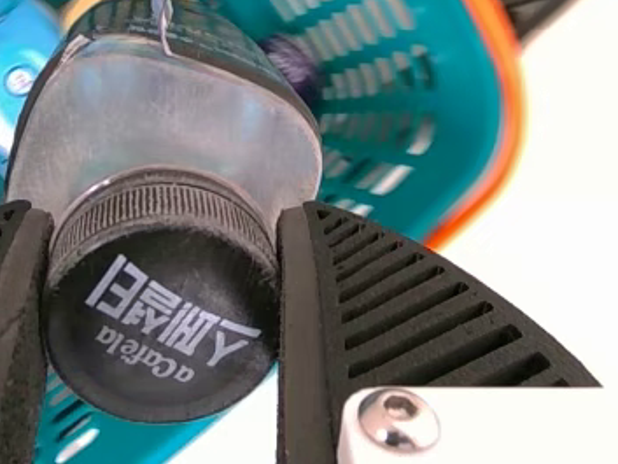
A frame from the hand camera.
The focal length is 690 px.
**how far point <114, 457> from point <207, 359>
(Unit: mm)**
192 millimetres

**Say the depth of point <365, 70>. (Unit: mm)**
Close to 413 millimetres.

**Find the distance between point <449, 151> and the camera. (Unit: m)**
0.336 metres or so.

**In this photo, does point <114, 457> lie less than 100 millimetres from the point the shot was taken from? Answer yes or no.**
No.

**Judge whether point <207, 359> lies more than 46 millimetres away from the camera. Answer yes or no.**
Yes.

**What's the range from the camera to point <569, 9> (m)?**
0.393 metres from the camera.

